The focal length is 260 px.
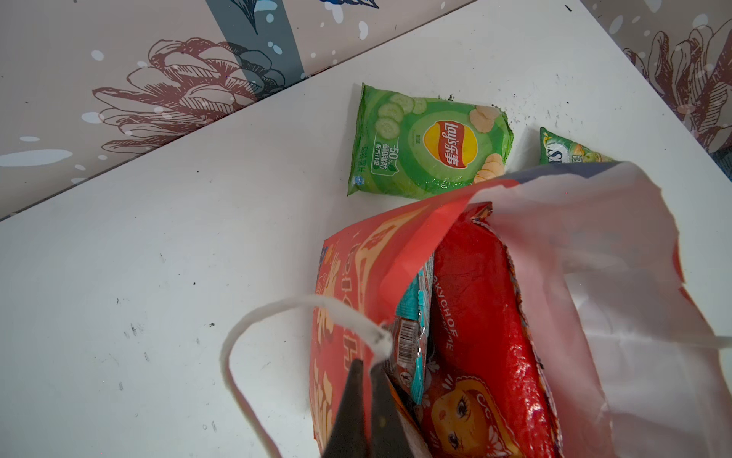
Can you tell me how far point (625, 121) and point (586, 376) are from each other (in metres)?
0.462

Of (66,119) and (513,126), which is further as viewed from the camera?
(513,126)

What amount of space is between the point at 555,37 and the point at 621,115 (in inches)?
6.63

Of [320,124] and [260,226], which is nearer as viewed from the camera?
[260,226]

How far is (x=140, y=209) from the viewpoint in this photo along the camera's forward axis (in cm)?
36.4

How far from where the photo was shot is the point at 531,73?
439mm

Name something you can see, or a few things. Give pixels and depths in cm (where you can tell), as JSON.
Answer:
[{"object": "white cord handle", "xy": [246, 321]}, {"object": "green chip bag", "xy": [428, 146], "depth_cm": 35.5}]

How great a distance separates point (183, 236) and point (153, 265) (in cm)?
5.1

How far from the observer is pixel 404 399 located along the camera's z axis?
0.230 meters

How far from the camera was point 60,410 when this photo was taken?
0.309 metres

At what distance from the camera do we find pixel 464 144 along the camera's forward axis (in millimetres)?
360

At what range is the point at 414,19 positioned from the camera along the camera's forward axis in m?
0.454

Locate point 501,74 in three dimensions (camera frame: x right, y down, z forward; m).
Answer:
(0.232, -0.235, 0.437)

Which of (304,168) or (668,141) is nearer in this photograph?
(304,168)

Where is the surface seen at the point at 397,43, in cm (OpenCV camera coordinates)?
(5.8, -28.9, 44.3)

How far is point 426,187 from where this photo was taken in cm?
34.4

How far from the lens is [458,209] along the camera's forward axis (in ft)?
0.281

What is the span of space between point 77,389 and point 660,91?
102.0cm
